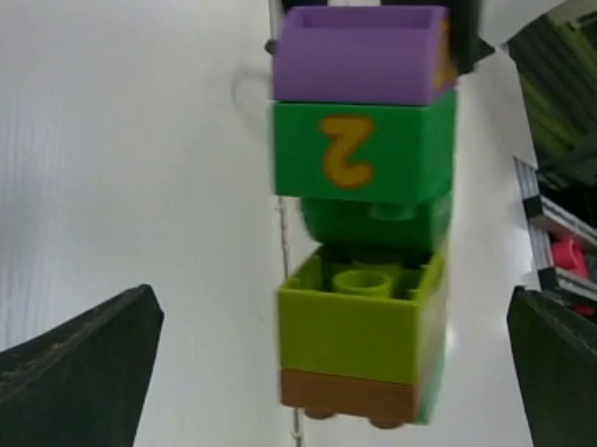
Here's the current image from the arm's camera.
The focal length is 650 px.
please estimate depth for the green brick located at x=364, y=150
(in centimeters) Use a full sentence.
The distance from the camera to the green brick located at x=364, y=150 is 12.7 centimeters.
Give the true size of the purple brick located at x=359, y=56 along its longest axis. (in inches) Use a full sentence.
Judging from the image, the purple brick located at x=359, y=56 is about 1.3 inches long.
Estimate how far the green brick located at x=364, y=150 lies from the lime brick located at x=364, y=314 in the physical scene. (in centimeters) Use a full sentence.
Measured point to point, the lime brick located at x=364, y=314 and the green brick located at x=364, y=150 are 3.4 centimeters apart.
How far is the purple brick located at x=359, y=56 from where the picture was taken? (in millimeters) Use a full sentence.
The z-distance from the camera to the purple brick located at x=359, y=56 is 124 millimeters.
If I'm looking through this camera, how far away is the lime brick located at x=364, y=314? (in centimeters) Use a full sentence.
Looking through the camera, the lime brick located at x=364, y=314 is about 13.3 centimeters away.
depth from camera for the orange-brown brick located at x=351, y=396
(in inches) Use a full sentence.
In this image, the depth of the orange-brown brick located at x=351, y=396 is roughly 5.5 inches.
